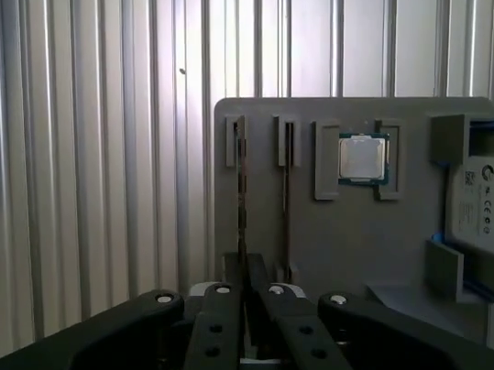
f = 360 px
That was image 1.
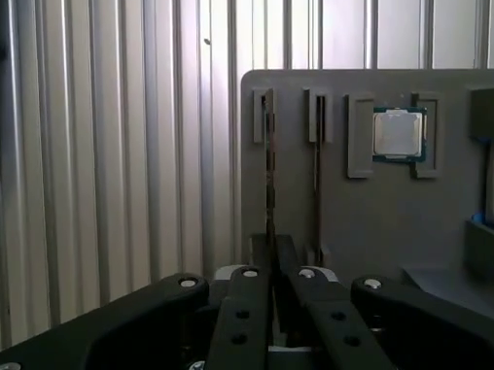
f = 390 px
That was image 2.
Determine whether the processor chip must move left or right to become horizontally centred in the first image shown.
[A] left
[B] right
[A]
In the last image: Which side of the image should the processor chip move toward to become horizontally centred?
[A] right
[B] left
[B]
